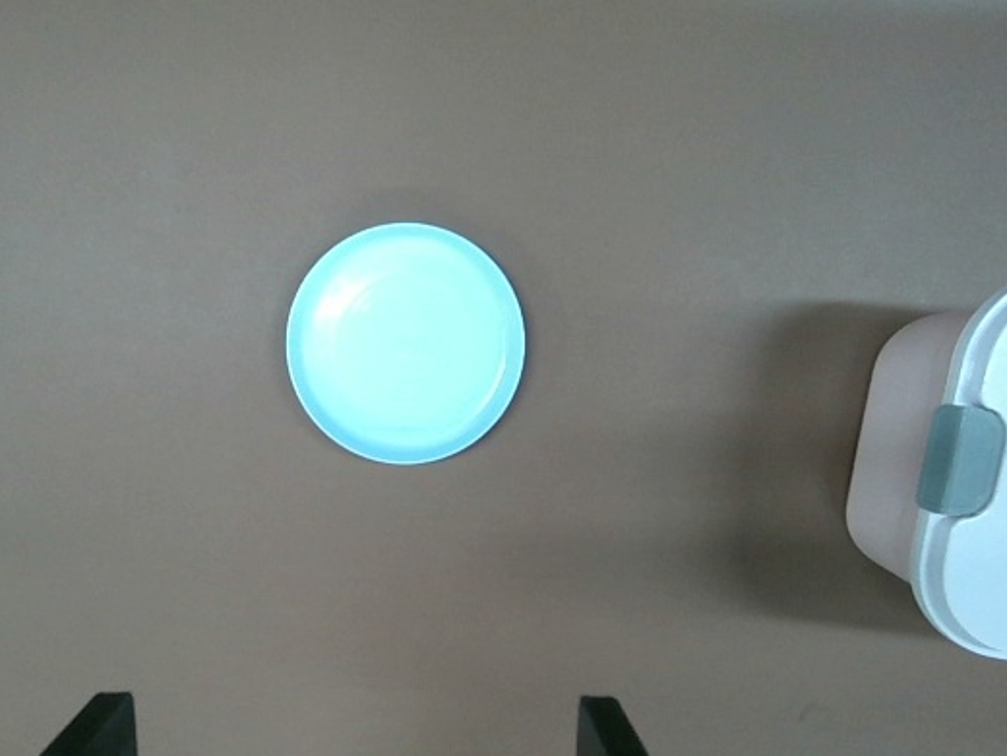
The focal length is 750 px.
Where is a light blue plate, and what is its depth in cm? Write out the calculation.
Position in the image: (403, 342)
Endpoints: (405, 223), (405, 464)
Span in pixels = 464 − 223 = 241 px
Physical span ≈ 18.6 cm
Depth = focal length × physical span ÷ span in pixels = 750 × 18.6 ÷ 241 = 57.9 cm
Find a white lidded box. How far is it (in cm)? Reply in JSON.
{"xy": [971, 487], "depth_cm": 43.7}
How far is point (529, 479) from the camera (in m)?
0.610
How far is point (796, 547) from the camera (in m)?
0.606
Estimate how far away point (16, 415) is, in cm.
62.5
